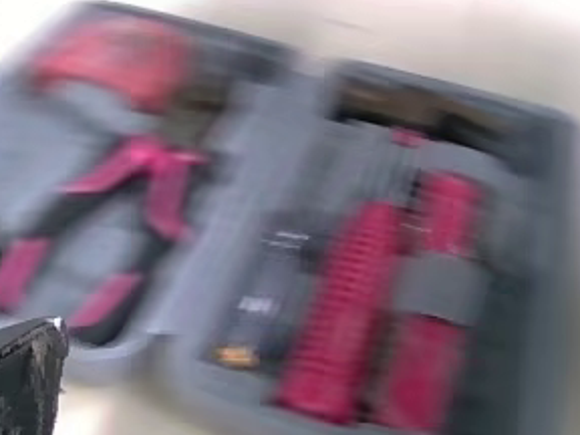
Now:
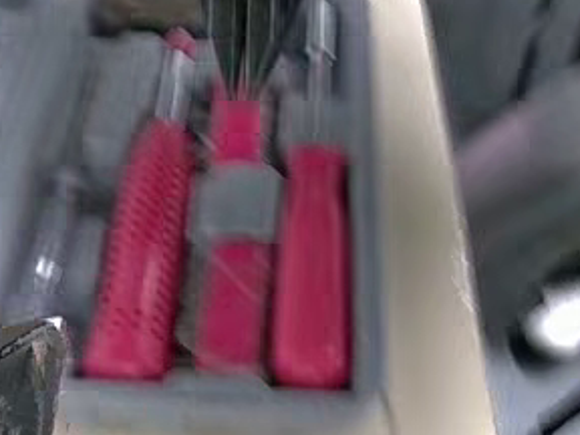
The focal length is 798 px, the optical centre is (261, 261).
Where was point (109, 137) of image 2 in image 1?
[331, 207]
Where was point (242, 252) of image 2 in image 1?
[434, 332]
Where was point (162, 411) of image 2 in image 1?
out of view
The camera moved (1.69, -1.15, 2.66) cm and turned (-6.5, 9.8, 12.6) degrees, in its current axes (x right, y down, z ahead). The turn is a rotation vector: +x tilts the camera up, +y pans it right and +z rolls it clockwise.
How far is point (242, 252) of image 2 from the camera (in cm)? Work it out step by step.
Same point in image 1: (434, 332)
Lens distortion: small
Without the rotation = (434, 332) rotated by (6.5, -9.8, -12.6) degrees = (297, 217)
Disparity in x = 297 - 242 = 55 px
Pixels from centre = 297 - 261 = 36 px
Depth = (focal length * move right - pixels from centre * move ahead) / disparity = (798 * 1.69 - 36 * 2.66) / 55 = (1348.62 - 95.76) / 55 = 1252.86 / 55 = 22.8 cm
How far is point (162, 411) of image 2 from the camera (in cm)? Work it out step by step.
Same point in image 1: out of view, so can't triangulate
Depth by eye: about 20.5 cm
